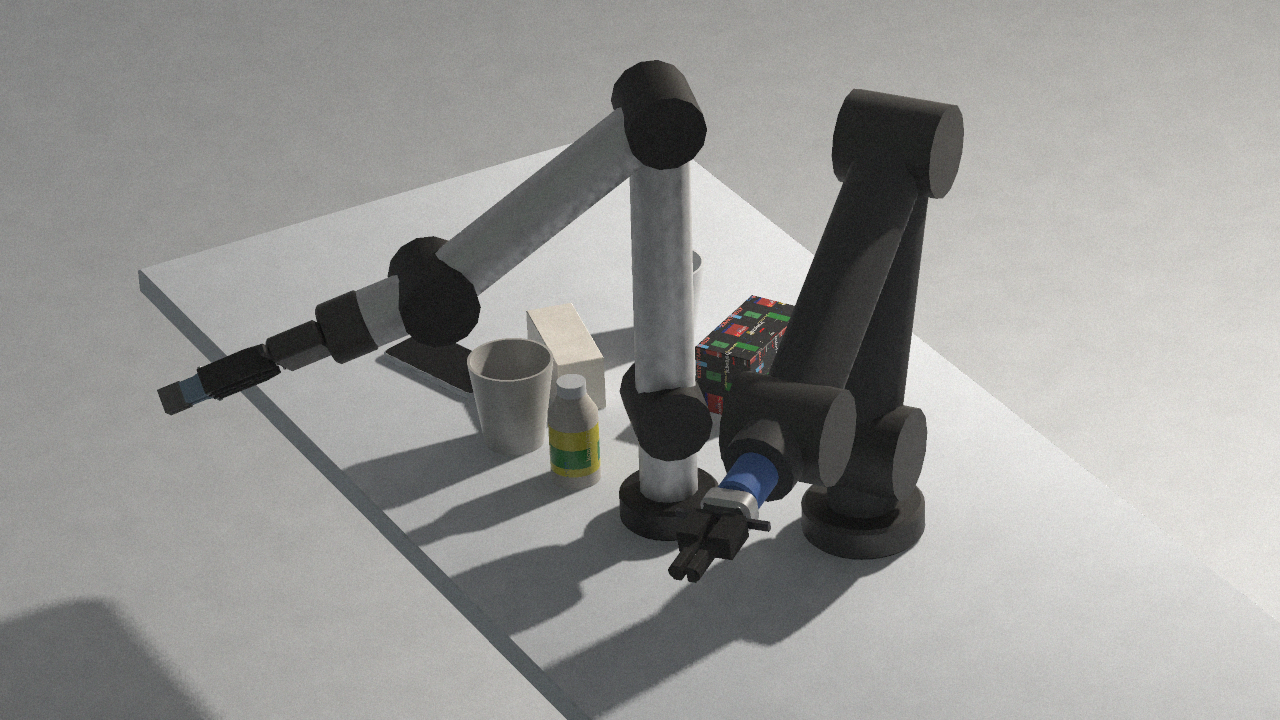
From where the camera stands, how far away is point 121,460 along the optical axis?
640.0 cm

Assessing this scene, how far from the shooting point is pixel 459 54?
24.234 feet

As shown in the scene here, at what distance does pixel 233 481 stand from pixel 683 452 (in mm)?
1557

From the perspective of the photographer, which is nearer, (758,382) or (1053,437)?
(758,382)

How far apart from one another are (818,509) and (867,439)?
0.358 ft

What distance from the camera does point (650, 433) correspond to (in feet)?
16.004

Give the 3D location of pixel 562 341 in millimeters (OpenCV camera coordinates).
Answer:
(-82, -20, 5173)

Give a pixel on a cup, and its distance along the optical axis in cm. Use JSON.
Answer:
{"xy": [512, 393], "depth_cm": 504.5}

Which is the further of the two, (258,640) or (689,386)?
(258,640)

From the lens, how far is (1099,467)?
247.84 inches

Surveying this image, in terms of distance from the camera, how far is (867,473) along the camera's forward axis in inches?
191.02

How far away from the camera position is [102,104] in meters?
7.287

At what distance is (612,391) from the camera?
520.2cm

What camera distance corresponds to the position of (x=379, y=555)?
243.18 inches

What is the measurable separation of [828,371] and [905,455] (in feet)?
0.732

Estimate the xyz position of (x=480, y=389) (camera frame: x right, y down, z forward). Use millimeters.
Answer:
(-165, 30, 5058)

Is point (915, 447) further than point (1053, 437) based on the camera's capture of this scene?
No

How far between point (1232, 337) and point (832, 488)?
177.9 centimetres
